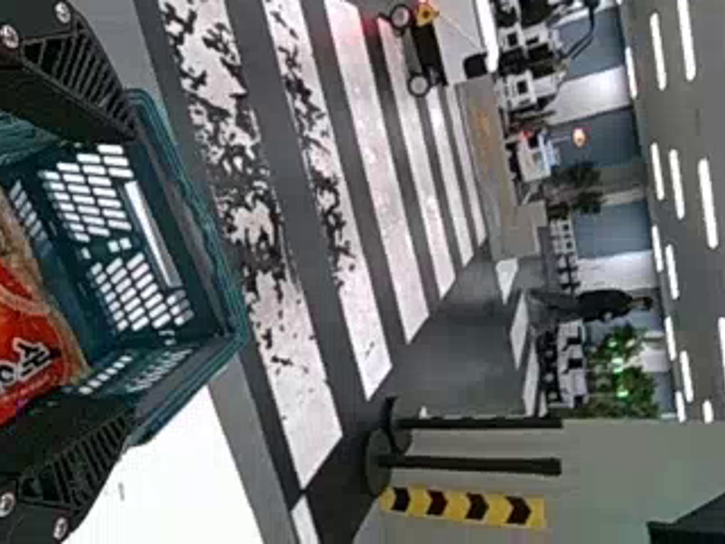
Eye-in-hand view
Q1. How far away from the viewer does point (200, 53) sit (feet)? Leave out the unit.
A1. 5.8

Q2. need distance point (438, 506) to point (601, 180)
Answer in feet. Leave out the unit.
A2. 38.7

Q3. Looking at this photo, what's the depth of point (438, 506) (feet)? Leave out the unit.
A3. 8.0

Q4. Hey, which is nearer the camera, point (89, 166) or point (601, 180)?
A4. point (89, 166)

